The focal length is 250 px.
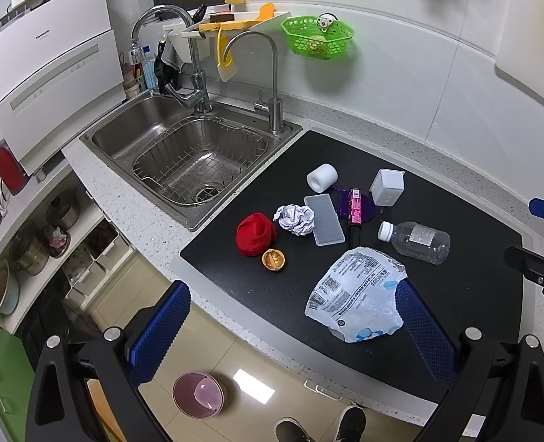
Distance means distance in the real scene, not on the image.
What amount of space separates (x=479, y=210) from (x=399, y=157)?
0.25 meters

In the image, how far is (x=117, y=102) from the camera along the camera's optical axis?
0.80m

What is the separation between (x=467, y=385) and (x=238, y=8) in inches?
31.57

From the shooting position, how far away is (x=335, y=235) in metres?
0.41

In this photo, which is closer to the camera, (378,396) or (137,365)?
(137,365)

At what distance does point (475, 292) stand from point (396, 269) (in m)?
0.21

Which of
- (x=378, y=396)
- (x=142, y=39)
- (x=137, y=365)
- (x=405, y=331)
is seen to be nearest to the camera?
(x=137, y=365)

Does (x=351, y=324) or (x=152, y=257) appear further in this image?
(x=152, y=257)

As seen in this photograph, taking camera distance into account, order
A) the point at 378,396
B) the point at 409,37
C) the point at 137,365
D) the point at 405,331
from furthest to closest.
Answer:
the point at 409,37 → the point at 405,331 → the point at 378,396 → the point at 137,365

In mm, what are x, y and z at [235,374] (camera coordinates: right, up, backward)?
(-178, -702, -961)

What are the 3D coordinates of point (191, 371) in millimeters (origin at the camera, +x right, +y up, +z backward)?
(-333, -605, -819)

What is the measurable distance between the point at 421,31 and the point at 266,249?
52.8cm

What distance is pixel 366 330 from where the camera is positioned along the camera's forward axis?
0.26 m

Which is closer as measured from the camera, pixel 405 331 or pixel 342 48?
pixel 405 331

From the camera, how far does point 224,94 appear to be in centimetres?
76.5

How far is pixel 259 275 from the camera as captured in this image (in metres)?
0.38

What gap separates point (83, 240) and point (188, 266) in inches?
47.93

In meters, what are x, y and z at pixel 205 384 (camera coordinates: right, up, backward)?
(-0.305, -0.713, -0.874)

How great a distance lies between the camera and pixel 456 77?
33.3 centimetres

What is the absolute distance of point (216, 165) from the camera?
2.493 feet

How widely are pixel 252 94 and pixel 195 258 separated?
55.2 centimetres

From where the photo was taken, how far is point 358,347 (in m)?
0.30

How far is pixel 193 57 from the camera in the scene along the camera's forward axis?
1.821ft
